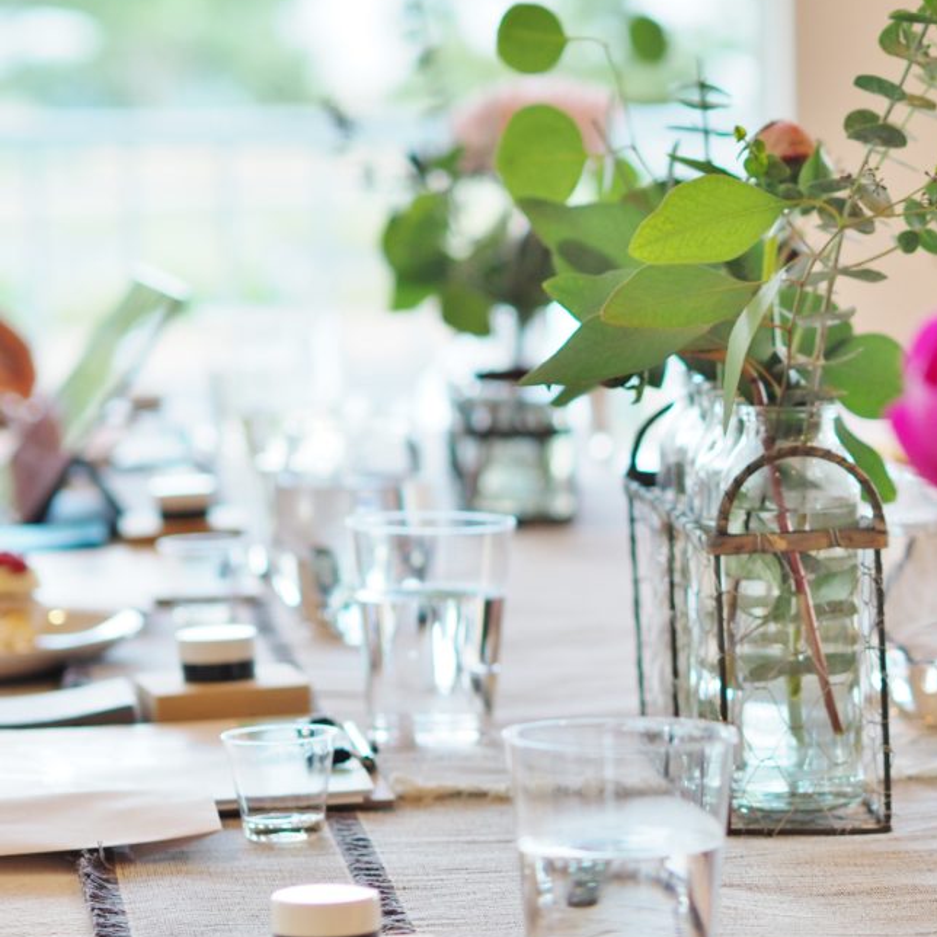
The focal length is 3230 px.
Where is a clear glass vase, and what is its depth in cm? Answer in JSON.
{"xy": [793, 621], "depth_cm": 131.8}
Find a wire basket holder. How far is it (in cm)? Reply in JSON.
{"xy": [739, 656], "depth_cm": 132.1}
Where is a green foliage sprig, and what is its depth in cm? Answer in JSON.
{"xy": [757, 233], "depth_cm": 122.6}
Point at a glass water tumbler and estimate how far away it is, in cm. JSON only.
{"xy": [620, 870], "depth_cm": 106.3}
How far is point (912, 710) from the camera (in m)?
1.508
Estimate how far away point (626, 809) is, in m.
1.066
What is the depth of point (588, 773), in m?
1.060
